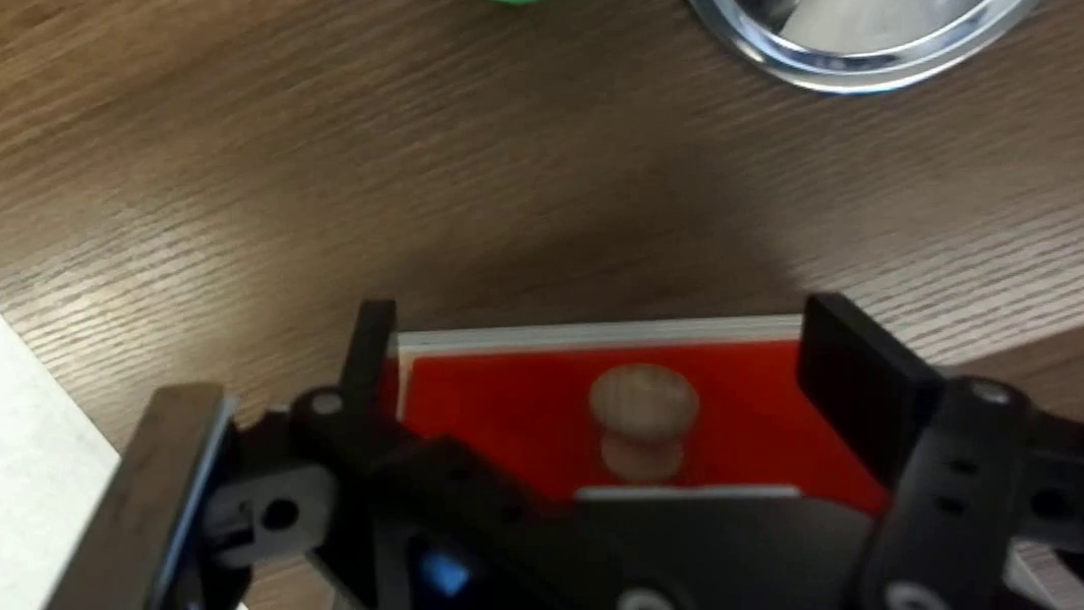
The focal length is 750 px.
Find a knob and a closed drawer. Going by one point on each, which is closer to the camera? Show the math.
Knob: at (644, 411), depth ≈ 16.7 cm
Closed drawer: at (527, 407), depth ≈ 18.9 cm
Comparison: 16.7 < 18.9
Closer: knob
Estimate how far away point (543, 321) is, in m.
0.221
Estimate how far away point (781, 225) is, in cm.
20.5
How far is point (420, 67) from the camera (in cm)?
18.9
